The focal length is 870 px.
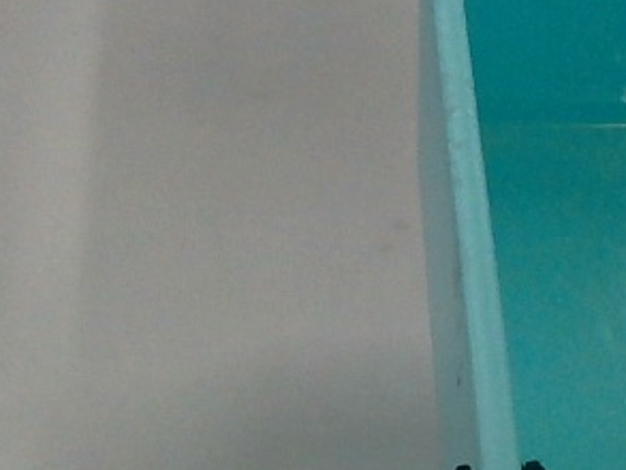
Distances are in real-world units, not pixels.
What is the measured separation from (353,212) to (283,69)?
7.4 centimetres

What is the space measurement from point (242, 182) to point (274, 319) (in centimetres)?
5.7

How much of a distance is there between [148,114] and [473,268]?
0.259m

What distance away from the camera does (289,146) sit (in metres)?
0.322

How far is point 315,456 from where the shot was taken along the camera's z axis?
0.830ft

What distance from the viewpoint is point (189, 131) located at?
32.5 cm

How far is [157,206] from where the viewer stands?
30.6cm

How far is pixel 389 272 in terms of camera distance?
0.947ft

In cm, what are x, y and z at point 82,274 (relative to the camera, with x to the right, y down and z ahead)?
(-7.4, 1.3, 29.1)

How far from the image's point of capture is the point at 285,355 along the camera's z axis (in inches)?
10.67

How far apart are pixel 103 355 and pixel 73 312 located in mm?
19

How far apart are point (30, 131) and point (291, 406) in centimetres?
14.3

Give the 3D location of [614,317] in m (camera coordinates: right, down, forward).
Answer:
(0.068, 0.019, 0.189)

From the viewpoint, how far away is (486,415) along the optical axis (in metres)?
0.083

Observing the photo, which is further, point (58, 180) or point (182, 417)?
point (58, 180)

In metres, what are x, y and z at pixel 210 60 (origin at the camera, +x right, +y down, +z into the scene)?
(-0.039, -0.066, 0.346)

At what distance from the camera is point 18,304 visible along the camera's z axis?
285 millimetres

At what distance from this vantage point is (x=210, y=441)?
25.6 cm

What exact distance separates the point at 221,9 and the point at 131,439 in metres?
0.185

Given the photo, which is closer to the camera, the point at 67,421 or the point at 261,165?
the point at 67,421

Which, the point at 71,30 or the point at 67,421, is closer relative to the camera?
the point at 67,421
